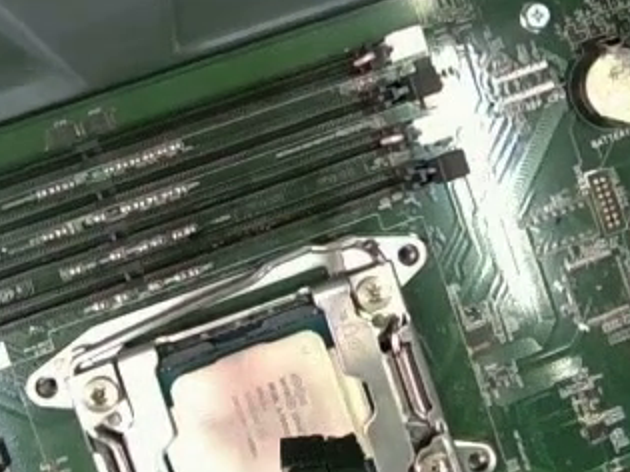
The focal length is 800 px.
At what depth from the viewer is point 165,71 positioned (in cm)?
18.9

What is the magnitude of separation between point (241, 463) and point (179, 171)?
71 millimetres

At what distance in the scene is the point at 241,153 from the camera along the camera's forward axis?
193 mm

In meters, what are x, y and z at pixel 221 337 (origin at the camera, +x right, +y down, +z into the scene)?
(-0.023, 0.024, 0.193)

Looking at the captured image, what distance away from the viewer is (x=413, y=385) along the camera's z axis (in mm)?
200

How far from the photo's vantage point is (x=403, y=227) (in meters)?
0.203

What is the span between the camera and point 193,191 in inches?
7.57

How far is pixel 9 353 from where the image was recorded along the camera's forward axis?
19.0cm

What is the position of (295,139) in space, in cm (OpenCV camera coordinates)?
(-0.5, -2.4, 19.5)

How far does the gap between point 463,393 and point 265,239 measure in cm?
6.5

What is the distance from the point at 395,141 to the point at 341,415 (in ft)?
0.222

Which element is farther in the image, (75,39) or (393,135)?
(393,135)

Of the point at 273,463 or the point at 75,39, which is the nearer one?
the point at 75,39

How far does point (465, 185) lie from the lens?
204mm

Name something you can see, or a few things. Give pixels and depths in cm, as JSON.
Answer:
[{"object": "green motherboard", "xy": [581, 271], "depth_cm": 21.2}, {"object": "metal-framed socket", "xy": [391, 361], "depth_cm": 19.9}]

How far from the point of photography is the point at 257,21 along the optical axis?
17.3 centimetres
